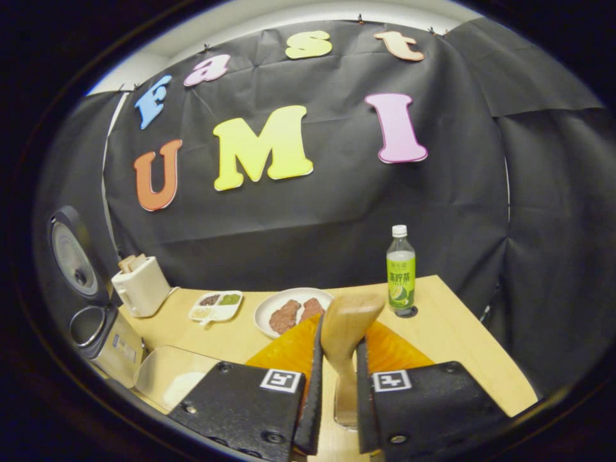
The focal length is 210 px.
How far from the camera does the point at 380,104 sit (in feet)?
1.741

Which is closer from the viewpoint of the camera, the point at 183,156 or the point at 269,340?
the point at 269,340

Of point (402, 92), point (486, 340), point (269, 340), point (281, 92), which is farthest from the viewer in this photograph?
point (281, 92)

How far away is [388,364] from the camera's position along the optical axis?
0.234ft

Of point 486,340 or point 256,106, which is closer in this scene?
point 486,340

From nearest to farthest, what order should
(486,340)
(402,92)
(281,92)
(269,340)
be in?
1. (486,340)
2. (269,340)
3. (402,92)
4. (281,92)

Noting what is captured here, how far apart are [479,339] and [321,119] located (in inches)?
31.97

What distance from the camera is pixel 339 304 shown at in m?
0.096

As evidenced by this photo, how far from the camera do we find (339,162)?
24.00 inches

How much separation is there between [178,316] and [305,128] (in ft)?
2.606

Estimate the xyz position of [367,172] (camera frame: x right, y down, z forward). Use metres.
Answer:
(0.180, -0.208, 0.594)

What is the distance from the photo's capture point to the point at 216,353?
33.2cm

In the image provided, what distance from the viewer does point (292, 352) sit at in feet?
0.297

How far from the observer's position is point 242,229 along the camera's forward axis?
691 millimetres

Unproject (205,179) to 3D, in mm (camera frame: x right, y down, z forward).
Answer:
(-388, -214, 667)

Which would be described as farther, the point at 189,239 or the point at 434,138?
the point at 189,239

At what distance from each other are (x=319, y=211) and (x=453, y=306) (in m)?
0.497

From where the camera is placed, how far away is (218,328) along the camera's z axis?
43.0 centimetres

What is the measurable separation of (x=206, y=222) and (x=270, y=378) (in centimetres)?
73.9

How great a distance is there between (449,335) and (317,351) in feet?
1.153

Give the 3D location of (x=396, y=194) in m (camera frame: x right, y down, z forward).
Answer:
(0.279, -0.137, 0.600)

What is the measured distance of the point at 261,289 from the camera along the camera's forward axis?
732 mm

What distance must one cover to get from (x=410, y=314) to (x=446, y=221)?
414mm
